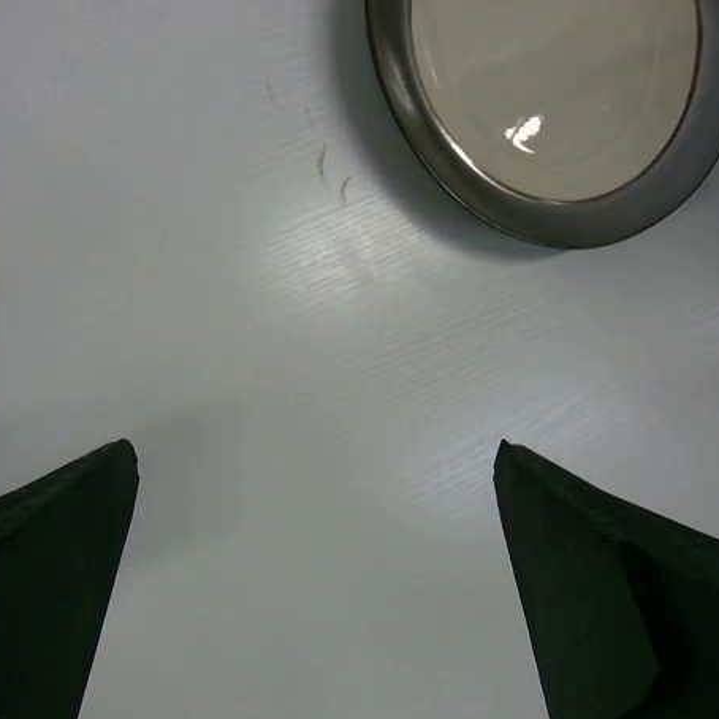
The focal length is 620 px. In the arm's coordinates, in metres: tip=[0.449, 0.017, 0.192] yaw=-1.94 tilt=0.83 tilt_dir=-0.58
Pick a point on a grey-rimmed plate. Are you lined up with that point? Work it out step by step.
Grey-rimmed plate: at (629, 209)
Going straight down, the gripper lands at: (252, 394)
Offset right in the picture ≈ 0.209 m
Offset up in the picture ≈ 0.098 m
Picture right, in the arm's axes = (cos(yaw), sin(yaw)) = (cos(-1.94), sin(-1.94)) = (-0.361, -0.933)
Picture up, in the arm's axes = (-sin(yaw), cos(yaw)) = (0.933, -0.361)
Move = offset right × picture right + offset up × picture up = 0.209 × (-0.361, -0.933) + 0.098 × (0.933, -0.361) = (0.016, -0.230) m
Goal = tip + move = (0.449, 0.017) + (0.016, -0.230) = (0.465, -0.213) m
Distance to move = √(0.016² + (-0.230)²) = 0.231 m
Lined up (within 0.02 m)? 0.231 ≥ 0.02, so no
